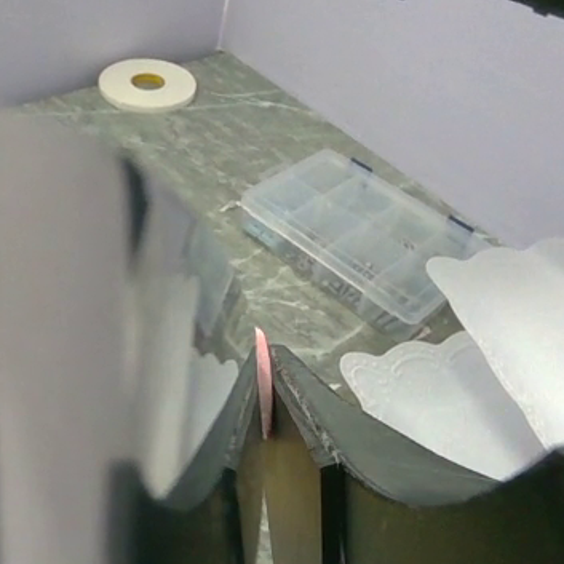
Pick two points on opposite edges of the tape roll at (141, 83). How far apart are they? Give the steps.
Actual size: about 11.9 cm
Opposite edges: (99, 86), (195, 86)
Size in the image = 195 - 99 = 96 px
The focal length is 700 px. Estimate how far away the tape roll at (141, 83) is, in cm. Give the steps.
Distance from the camera = focal length * actual size / size in the image = 700 * 11.9 / 96 = 86.8 cm
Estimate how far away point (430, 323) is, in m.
0.59
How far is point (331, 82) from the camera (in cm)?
83.6
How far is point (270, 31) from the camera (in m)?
0.89
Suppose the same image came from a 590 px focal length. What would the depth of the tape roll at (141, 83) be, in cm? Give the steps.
Distance from the camera = focal length * actual size / size in the image = 590 * 11.9 / 96 = 73.1 cm
